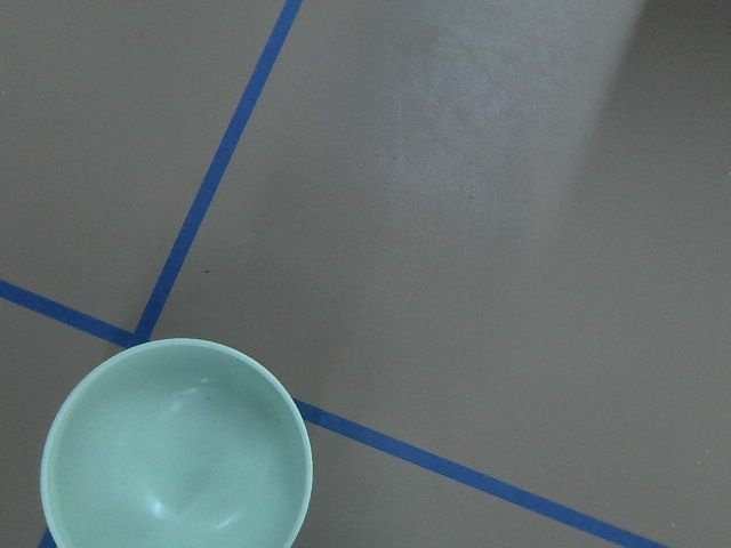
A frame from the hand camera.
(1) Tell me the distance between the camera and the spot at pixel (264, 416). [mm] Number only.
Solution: 301
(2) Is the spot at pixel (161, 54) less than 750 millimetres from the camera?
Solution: yes
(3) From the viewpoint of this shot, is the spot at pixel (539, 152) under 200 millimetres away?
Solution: no
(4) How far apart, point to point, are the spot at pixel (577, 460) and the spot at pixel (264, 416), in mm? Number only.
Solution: 197
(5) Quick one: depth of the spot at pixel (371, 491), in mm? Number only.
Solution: 324
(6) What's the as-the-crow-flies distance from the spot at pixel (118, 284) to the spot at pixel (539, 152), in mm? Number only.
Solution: 282
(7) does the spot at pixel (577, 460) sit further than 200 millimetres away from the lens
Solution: yes
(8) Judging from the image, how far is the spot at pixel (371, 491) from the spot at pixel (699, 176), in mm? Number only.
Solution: 297
